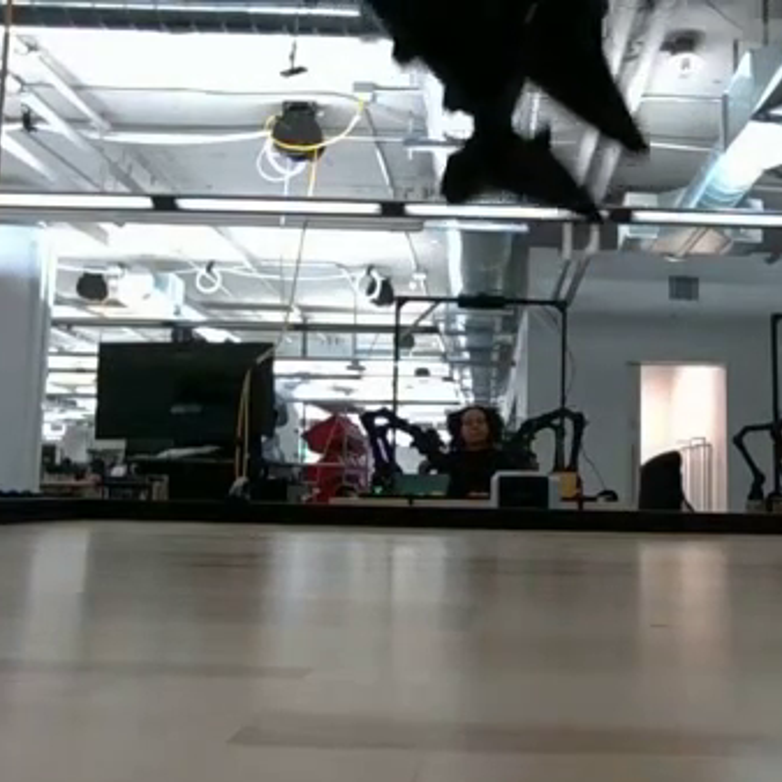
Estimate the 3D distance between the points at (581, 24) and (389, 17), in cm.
10.9
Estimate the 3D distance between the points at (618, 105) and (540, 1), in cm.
6.0
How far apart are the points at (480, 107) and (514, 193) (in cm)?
5.0
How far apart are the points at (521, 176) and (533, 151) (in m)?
0.021
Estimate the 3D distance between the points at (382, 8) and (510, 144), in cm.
9.8
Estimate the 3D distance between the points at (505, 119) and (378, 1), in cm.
9.0
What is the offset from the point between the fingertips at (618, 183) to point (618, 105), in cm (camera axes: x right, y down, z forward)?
-0.5, -2.9, -3.0
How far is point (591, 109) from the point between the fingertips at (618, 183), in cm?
4.9
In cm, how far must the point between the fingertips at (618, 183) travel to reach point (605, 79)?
5.3
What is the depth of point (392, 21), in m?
0.407
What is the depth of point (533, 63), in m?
0.354
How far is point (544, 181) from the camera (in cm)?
42.8
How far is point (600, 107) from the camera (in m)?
0.366
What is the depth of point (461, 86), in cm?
39.9
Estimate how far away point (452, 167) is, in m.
0.447
